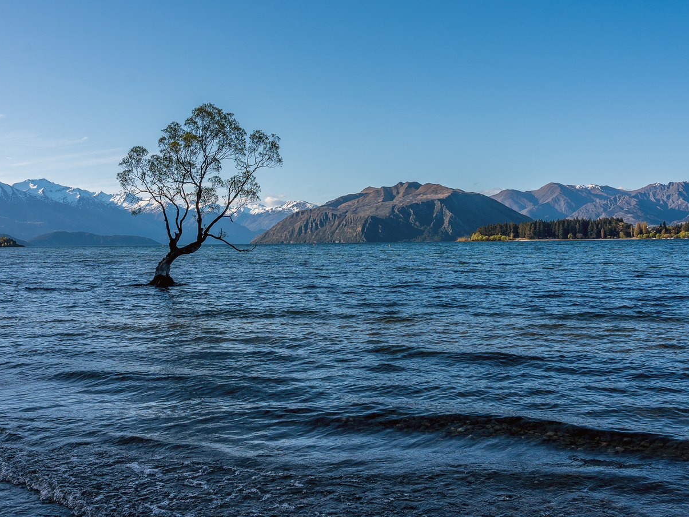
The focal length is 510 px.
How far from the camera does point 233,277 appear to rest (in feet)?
219

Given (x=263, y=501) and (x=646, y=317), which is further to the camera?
(x=646, y=317)

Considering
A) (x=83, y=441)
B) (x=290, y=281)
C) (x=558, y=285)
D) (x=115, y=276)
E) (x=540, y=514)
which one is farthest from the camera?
(x=115, y=276)

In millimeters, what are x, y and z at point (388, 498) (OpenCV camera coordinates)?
(623, 3561, 7784)

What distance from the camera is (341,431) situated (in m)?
11.0

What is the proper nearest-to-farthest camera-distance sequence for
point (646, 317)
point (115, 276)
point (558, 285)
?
point (646, 317)
point (558, 285)
point (115, 276)

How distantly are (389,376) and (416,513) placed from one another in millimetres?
8377

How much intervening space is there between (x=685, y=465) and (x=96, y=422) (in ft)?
37.6

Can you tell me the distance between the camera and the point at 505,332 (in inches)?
930

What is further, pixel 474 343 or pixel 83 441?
pixel 474 343

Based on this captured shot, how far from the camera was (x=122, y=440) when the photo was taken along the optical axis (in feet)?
32.3

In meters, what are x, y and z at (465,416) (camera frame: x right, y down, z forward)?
(2.69, 3.57, 12.02)

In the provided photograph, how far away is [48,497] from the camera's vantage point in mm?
7368

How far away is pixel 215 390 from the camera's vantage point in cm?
1396

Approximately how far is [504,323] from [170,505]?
70.6ft

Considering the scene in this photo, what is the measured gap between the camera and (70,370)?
1584cm

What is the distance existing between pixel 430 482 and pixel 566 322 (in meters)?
20.8

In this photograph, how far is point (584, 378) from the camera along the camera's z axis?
621 inches

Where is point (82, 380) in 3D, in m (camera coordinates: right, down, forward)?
(-7.83, 3.63, 14.80)

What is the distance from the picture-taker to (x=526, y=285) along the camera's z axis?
158 ft

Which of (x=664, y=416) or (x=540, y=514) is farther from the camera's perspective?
(x=664, y=416)

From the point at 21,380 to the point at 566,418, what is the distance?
14609 mm

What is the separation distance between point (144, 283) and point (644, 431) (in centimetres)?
5208
